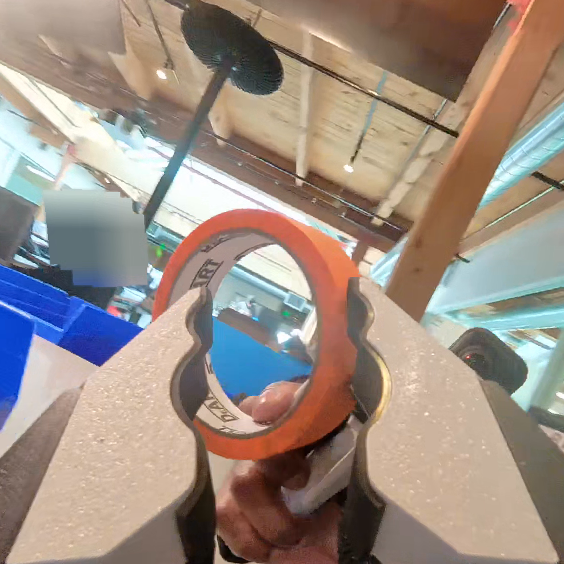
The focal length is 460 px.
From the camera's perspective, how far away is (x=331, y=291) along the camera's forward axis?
0.15m

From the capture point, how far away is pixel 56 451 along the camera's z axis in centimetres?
7.5

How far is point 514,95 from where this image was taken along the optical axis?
198.4 cm

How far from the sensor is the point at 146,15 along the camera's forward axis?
16.871 ft

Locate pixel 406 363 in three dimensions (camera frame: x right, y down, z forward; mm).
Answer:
(27, 18, 97)

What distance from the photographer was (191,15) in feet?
5.56

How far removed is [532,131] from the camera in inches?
103.56

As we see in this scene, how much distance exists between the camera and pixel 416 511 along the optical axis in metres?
0.07

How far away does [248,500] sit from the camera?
22.9 centimetres

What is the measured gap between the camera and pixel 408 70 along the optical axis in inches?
88.47
